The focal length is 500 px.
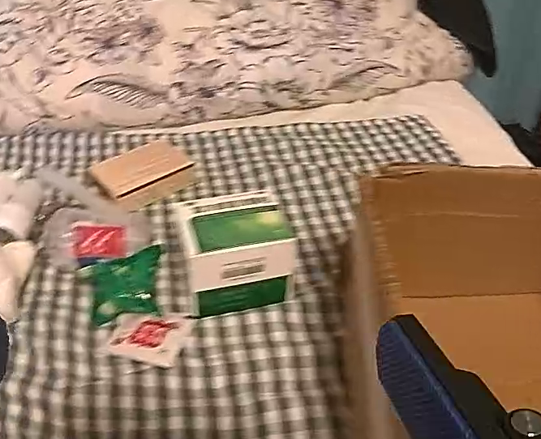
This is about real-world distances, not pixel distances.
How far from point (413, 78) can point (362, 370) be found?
593mm

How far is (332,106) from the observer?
0.727 m

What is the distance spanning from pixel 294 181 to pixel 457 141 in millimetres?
267

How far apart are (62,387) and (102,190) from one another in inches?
9.83

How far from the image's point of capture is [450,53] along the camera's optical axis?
32.03 inches

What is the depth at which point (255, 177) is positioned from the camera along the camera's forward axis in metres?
0.584

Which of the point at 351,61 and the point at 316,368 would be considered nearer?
the point at 316,368

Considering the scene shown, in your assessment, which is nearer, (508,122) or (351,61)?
(351,61)

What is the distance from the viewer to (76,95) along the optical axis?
1.978 feet

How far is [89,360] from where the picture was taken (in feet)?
1.248

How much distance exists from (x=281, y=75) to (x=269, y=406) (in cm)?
46.7

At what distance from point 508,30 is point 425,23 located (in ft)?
3.114

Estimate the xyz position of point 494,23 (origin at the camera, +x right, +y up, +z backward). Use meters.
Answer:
(0.786, 0.638, -1.499)

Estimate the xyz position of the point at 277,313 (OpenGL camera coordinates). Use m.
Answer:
(0.007, -0.081, -0.426)

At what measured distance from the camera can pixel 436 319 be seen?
0.424 meters

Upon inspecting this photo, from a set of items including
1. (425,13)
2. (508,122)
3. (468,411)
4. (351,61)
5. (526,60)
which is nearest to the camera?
(468,411)

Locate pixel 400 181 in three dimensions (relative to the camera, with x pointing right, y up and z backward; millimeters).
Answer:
(95, 26, -356)

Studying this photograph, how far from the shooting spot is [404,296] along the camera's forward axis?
0.440 meters

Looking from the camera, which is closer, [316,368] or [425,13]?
[316,368]

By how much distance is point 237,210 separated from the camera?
43.0 centimetres

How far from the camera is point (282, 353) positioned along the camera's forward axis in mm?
397

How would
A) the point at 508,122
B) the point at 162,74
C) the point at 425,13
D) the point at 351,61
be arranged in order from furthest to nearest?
the point at 508,122, the point at 425,13, the point at 351,61, the point at 162,74

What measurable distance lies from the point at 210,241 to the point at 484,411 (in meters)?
0.328
